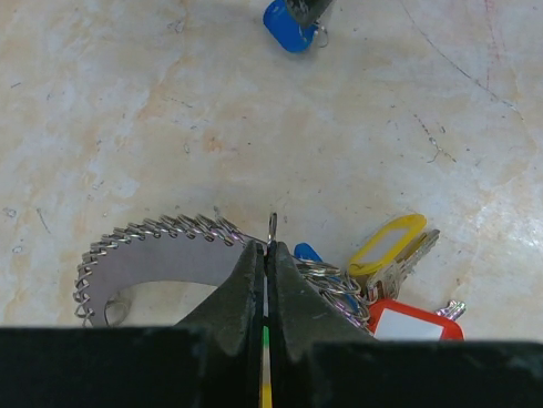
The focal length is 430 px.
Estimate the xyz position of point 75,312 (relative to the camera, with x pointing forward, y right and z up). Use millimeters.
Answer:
(222, -101, -56)

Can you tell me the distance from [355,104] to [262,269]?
143mm

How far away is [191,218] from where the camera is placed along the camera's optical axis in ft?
0.757

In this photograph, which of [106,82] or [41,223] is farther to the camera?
[106,82]

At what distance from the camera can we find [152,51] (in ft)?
0.890

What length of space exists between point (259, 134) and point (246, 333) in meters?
0.174

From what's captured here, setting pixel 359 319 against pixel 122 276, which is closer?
pixel 359 319

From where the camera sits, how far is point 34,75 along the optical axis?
11.23 inches

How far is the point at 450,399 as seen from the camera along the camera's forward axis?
31 millimetres

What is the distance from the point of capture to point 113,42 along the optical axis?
0.280 metres

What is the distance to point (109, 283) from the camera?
0.209 metres

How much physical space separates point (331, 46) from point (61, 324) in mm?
214

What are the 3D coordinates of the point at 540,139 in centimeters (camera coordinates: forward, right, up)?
(20.8, 13.0, 3.1)

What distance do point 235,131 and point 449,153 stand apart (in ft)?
0.371

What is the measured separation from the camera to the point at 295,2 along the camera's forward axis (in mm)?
196

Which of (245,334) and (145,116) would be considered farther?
(145,116)

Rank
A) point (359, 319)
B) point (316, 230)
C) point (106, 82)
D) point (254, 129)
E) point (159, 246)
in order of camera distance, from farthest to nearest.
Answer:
point (106, 82) → point (254, 129) → point (316, 230) → point (159, 246) → point (359, 319)

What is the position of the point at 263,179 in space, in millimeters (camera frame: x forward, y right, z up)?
(231, -5, 13)

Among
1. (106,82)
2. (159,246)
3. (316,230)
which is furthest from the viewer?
(106,82)

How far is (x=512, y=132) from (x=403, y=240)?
0.271 ft

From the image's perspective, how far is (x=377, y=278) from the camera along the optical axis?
0.177m

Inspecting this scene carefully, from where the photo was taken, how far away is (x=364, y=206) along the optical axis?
21.6 centimetres

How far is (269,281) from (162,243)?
0.319 ft
